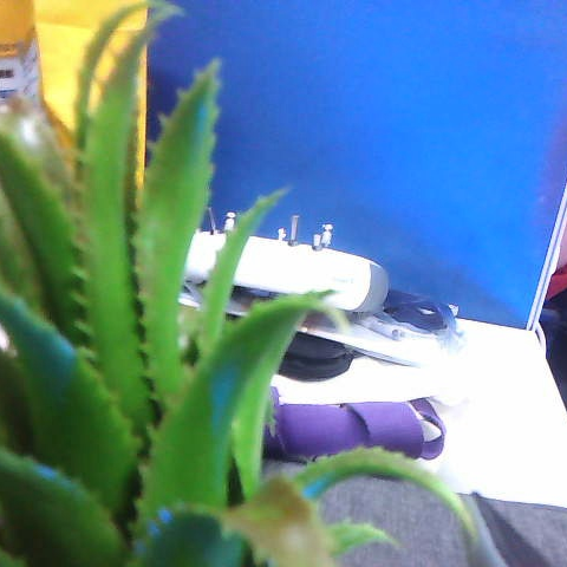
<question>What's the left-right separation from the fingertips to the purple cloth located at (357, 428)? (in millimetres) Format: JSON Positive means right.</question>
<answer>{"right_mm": 38}</answer>
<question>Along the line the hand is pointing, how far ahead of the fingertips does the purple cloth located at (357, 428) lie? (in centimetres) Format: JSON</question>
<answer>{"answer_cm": 18.0}</answer>
